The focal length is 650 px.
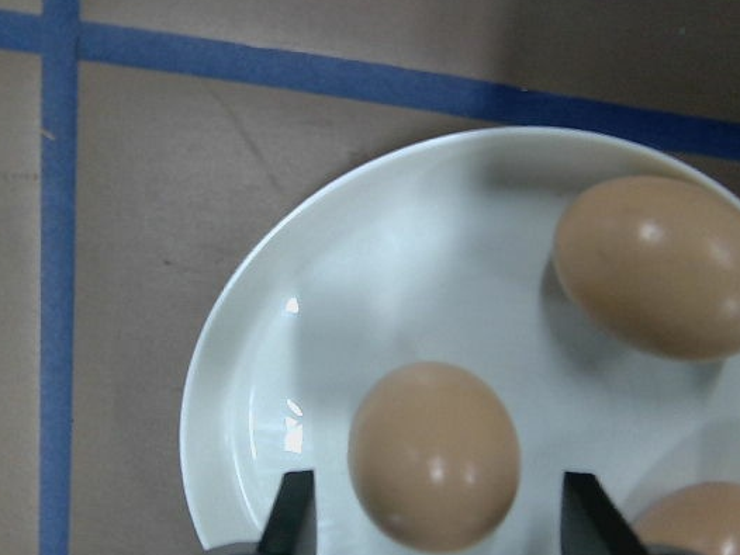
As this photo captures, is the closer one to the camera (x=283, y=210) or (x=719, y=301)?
(x=719, y=301)

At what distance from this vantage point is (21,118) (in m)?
0.184

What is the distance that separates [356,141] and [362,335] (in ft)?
0.182

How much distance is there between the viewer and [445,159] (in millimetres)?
174

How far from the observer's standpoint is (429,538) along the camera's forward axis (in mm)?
159

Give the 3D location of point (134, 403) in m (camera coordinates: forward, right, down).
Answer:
(0.204, -0.074, 0.040)

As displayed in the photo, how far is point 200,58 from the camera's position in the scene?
0.179m

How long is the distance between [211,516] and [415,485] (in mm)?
76

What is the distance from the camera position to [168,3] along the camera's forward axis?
0.575 feet

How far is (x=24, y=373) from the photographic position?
0.202 m

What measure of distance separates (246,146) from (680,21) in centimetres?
12.1

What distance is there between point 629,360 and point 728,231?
0.176 feet

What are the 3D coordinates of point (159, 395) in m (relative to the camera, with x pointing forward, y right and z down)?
(0.203, -0.066, 0.037)

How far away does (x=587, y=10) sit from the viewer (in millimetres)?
173

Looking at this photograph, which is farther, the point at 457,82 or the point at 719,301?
the point at 457,82

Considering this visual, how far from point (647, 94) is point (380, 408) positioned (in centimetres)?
11.2

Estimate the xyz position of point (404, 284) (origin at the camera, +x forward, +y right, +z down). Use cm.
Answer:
(18.7, 1.0, 0.2)

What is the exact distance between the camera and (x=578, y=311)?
7.38 inches

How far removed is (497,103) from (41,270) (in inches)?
5.55

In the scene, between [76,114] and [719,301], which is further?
[76,114]

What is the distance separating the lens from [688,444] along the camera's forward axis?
0.194 m
